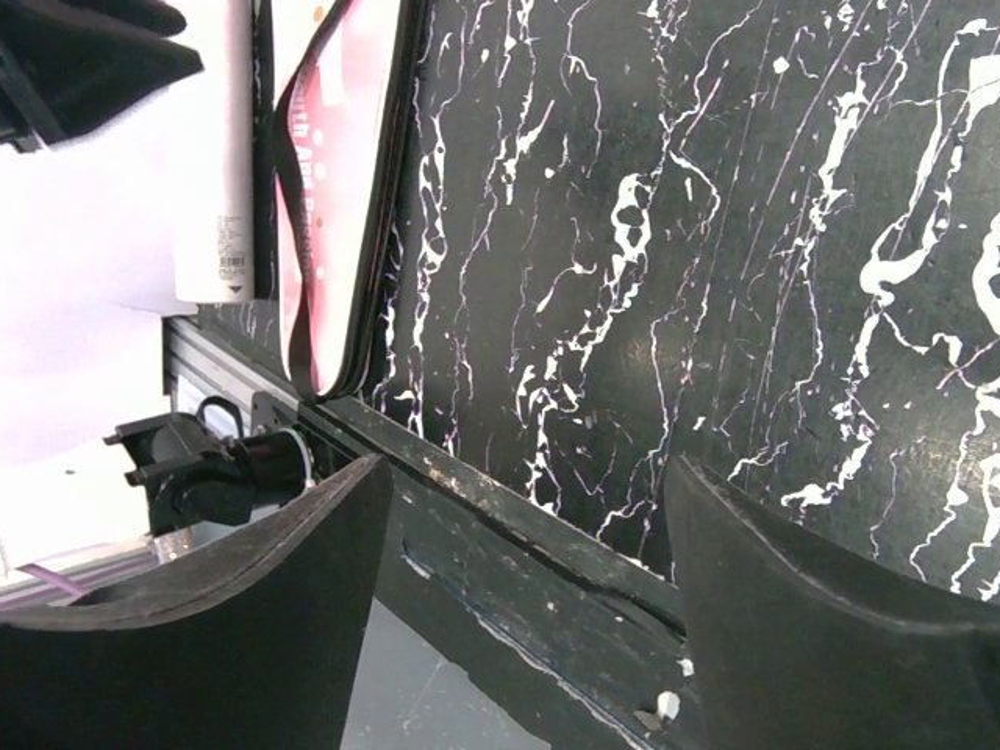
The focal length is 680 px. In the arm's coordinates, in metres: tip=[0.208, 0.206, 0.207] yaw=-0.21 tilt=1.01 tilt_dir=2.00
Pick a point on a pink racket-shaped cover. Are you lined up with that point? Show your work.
Pink racket-shaped cover: pixel (341, 102)
Where the gripper would land if lowered straight down: (839, 391)
Error right in the image ≈ -0.343 m
Error up in the image ≈ 0.179 m
Image right, in the arm's axes = (cos(yaw), sin(yaw)) = (cos(-0.21), sin(-0.21)) = (0.978, -0.208)
Image up, in the arm's axes = (-sin(yaw), cos(yaw)) = (0.208, 0.978)
Move = error right × image right + error up × image up = -0.343 × (0.978, -0.208) + 0.179 × (0.208, 0.978) = (-0.298, 0.246) m
Target = tip + move = (0.208, 0.206) + (-0.298, 0.246) = (-0.090, 0.452) m
Length of the move = √((-0.298)² + 0.246²) = 0.386 m
Lined up (within 0.02 m)? 0.386 ≥ 0.02, so no
